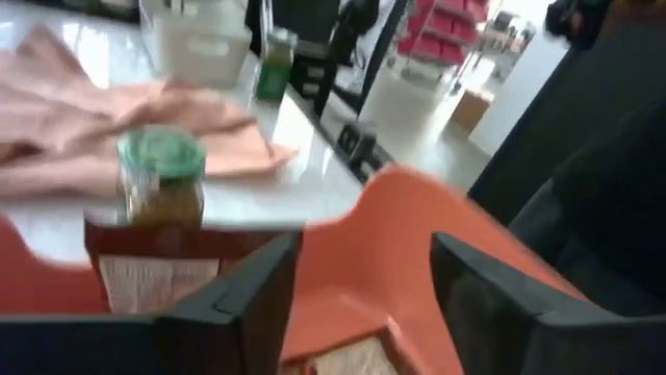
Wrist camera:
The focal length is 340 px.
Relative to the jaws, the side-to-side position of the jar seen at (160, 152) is 11 centimeters to the left.
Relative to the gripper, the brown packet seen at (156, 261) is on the left.
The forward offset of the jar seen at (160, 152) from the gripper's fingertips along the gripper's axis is 9 centimeters.
